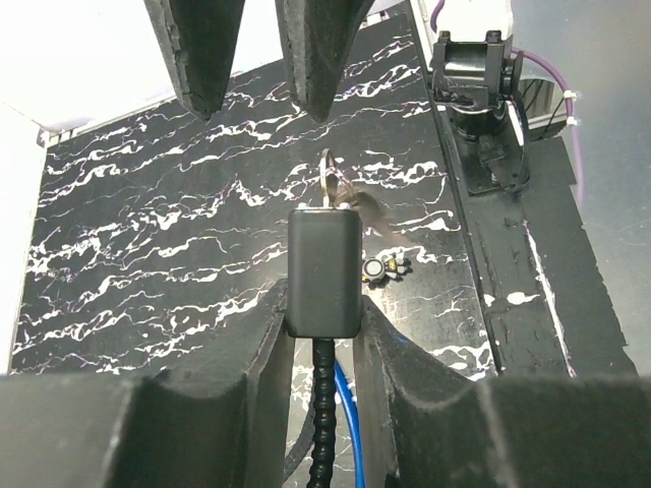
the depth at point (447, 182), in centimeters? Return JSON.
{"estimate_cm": 54.0}

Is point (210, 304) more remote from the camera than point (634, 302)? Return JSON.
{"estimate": true}

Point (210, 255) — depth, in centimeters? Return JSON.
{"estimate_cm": 62.3}

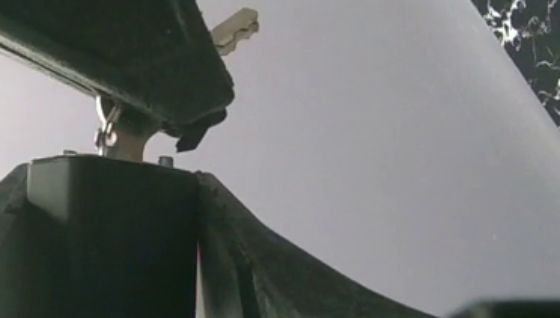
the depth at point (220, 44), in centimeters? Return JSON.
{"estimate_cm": 14.5}

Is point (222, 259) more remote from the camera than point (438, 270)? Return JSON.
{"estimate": false}

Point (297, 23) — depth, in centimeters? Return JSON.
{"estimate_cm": 96.1}

